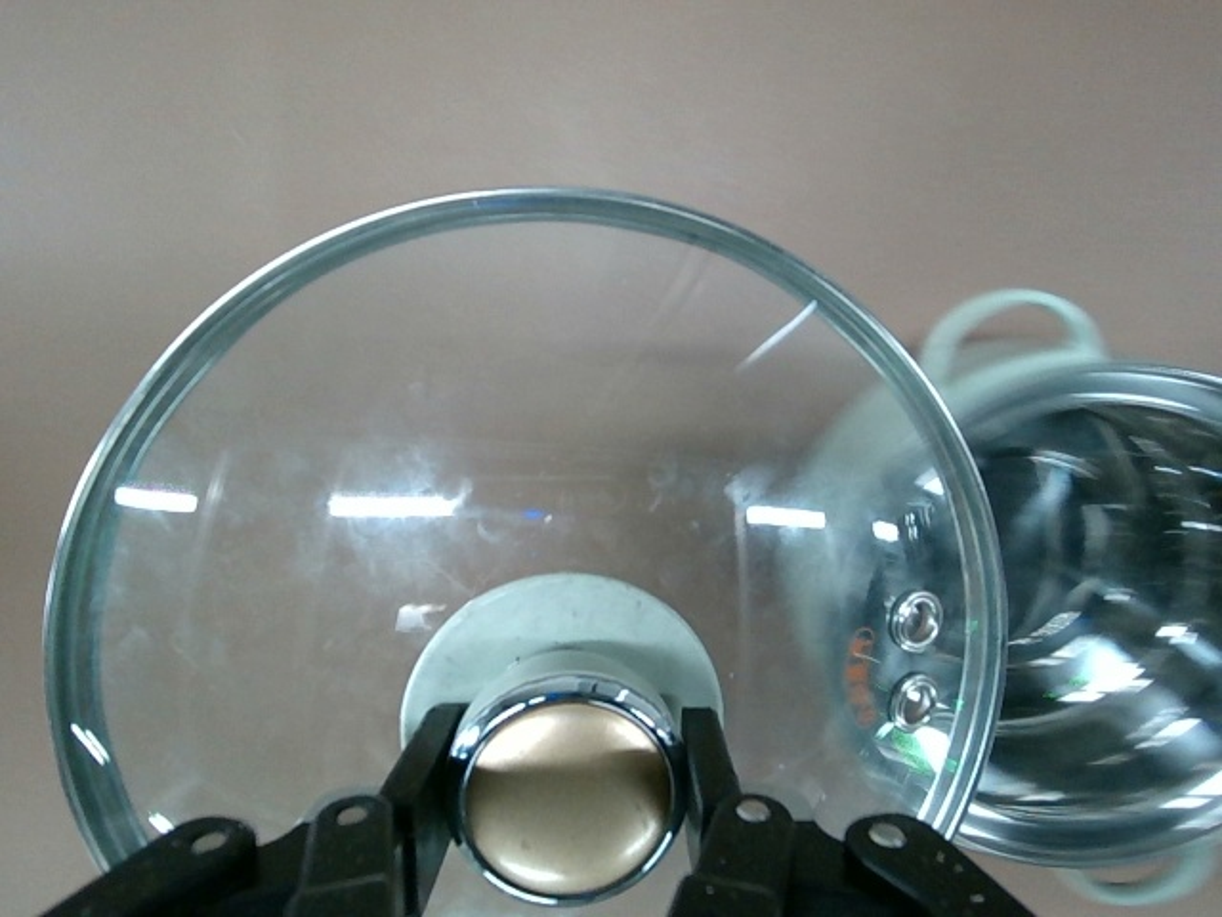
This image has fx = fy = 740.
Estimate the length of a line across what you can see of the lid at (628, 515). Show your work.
Physical size ≈ 23.4 cm
Edge pixels: (64, 536), (984, 502)
Apparent size = √((984 - 64)² + (536 - 502)²) = 921 px
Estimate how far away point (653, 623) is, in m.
0.165
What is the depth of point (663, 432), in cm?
40.2
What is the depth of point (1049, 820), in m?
0.334
